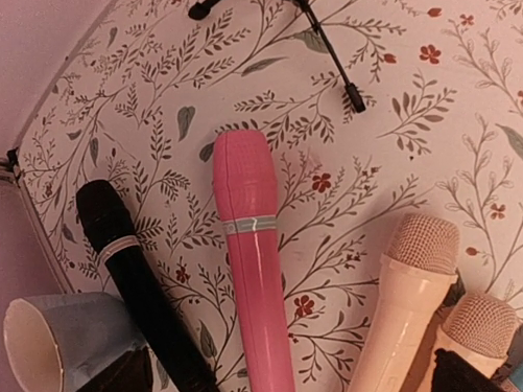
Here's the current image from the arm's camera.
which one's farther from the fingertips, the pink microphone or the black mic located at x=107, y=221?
black mic

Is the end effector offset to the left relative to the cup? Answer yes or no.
no

